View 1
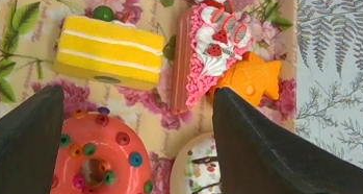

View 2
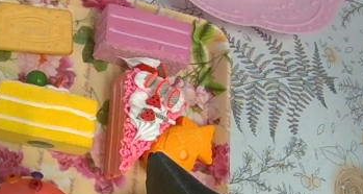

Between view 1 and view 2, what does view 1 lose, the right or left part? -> Right
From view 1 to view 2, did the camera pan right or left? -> Right
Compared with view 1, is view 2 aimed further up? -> Yes
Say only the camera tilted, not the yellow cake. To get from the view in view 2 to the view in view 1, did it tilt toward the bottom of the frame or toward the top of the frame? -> Toward the bottom of the frame
